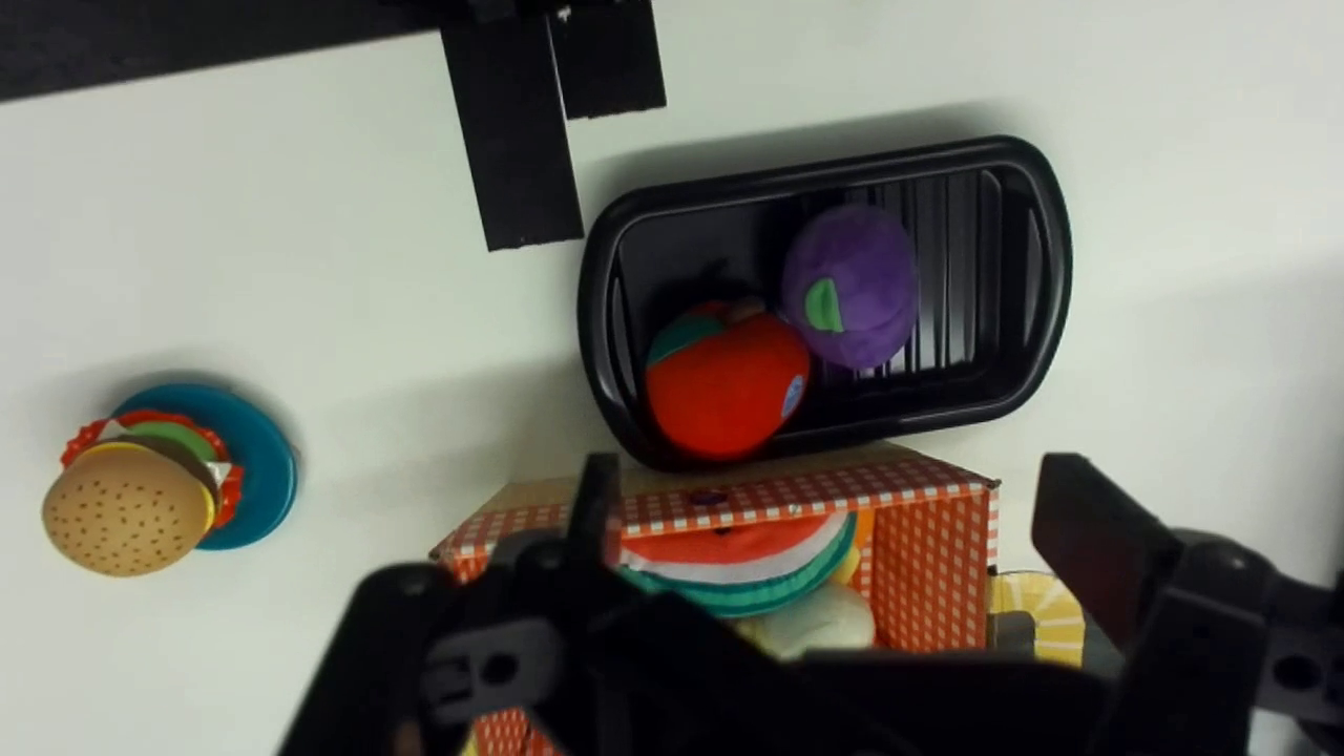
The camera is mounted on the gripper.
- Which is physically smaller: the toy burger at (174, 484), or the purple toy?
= purple toy
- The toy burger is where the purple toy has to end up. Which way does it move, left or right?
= left
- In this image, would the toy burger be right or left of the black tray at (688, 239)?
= left
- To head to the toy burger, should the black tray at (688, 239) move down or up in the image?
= down
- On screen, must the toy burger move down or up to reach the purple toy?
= up
